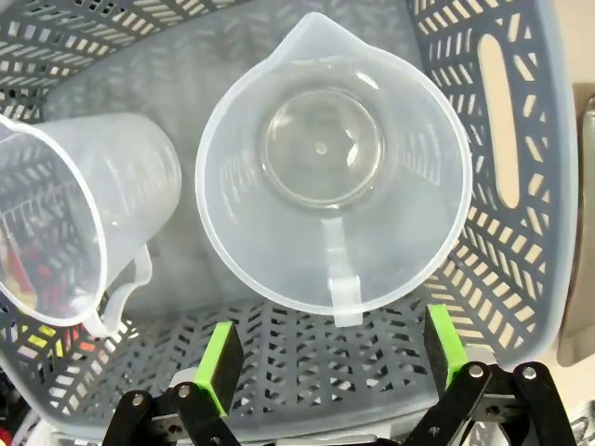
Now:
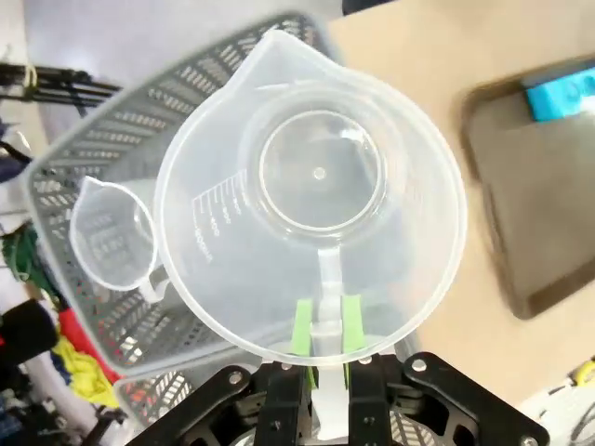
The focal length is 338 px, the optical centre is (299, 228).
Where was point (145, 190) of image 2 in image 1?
[94, 142]
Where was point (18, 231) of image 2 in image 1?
out of view
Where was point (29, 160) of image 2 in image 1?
out of view
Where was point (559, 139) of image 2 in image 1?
out of view
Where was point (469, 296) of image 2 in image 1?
hidden
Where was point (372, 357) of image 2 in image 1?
on the gripper
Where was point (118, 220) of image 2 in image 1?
[54, 180]
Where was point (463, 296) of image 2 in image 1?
hidden
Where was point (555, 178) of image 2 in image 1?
out of view
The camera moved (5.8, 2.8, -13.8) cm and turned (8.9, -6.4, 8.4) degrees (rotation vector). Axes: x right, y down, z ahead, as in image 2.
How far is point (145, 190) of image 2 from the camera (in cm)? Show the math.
Same point in image 1: (94, 142)
Lens distortion: too large to triangulate
Estimated depth ≈ 27.7 cm
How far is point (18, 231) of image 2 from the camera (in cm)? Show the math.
Same point in image 1: out of view, so can't triangulate
Estimated depth ≈ 118.4 cm
